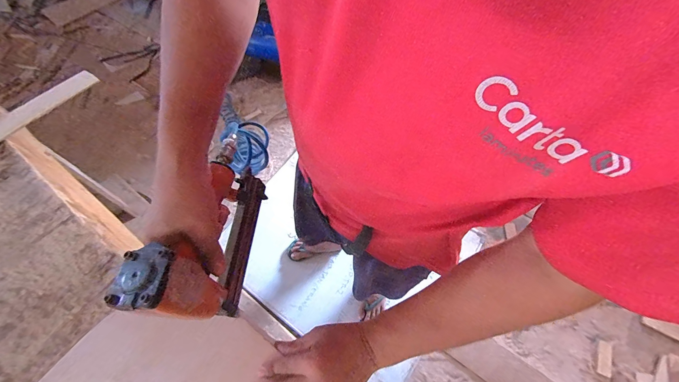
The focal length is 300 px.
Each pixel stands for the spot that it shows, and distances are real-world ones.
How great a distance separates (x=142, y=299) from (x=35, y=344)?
0.367 m

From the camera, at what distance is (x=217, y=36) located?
0.330m

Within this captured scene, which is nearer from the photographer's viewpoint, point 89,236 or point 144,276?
point 144,276

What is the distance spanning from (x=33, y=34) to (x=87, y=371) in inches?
93.95

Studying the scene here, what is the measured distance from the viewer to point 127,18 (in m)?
2.046

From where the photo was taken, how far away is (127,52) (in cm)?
192.4

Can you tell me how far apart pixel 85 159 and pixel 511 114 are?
1.747m

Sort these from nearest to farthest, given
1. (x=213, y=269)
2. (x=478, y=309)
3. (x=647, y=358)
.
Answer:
(x=478, y=309)
(x=213, y=269)
(x=647, y=358)

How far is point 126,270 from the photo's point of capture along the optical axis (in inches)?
11.37

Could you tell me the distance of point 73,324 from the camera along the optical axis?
473 millimetres

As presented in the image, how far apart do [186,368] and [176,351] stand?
0.027 metres

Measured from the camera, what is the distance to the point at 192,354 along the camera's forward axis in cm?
40.3

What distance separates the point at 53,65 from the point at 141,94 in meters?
0.565

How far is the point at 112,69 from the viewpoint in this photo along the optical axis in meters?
1.836

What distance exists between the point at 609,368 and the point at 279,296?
1207mm

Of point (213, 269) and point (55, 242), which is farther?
point (55, 242)

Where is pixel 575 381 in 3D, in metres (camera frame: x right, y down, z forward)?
(0.822, 0.664, 1.046)

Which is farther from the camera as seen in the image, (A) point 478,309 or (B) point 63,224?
(B) point 63,224

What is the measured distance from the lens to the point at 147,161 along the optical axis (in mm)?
1583

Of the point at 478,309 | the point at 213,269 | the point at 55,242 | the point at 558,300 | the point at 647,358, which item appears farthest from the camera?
the point at 647,358

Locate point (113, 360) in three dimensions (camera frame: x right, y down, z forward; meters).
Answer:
(-0.294, 0.221, 0.391)

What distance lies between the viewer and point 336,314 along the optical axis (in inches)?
46.95

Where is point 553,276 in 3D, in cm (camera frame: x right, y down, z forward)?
(19.8, 7.9, 27.8)
